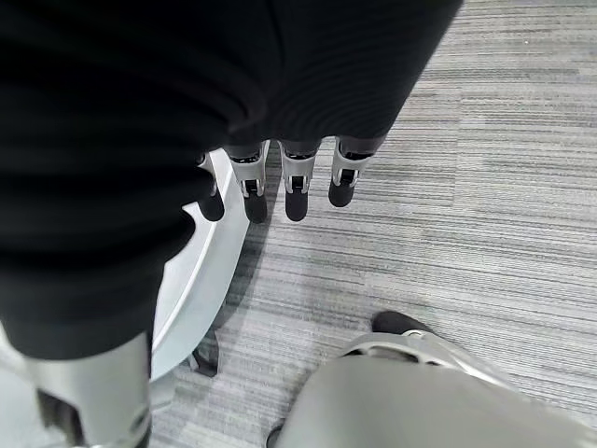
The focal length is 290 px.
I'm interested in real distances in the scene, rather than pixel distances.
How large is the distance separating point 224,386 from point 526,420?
0.513m

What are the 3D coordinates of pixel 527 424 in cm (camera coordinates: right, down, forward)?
(16.9, 12.9, 20.3)

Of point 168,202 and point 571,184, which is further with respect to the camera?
point 571,184

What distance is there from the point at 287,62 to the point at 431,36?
35mm

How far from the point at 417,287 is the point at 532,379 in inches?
8.61

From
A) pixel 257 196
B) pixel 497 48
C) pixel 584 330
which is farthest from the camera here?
pixel 497 48

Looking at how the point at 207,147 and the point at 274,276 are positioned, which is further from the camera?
the point at 274,276

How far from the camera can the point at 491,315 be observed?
19.76 inches

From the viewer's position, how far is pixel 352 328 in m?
0.543

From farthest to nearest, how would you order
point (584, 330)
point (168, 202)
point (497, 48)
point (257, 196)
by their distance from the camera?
point (497, 48)
point (584, 330)
point (257, 196)
point (168, 202)

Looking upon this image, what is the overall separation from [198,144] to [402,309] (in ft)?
1.777

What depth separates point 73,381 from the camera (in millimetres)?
77

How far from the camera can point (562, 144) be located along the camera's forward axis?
1.731ft

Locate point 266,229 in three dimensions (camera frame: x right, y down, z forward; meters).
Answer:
(-0.039, -0.020, 0.636)

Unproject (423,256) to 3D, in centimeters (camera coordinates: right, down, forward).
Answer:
(25.5, 3.3, 54.3)

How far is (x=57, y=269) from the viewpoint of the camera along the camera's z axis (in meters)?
0.054

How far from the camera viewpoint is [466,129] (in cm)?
57.3

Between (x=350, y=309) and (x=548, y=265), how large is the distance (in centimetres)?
33.9

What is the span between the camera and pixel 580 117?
20.78 inches

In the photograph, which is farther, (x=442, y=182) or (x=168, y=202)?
(x=442, y=182)

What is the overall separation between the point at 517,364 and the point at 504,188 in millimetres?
303

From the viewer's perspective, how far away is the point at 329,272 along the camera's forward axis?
580 mm

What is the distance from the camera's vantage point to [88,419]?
8.5cm
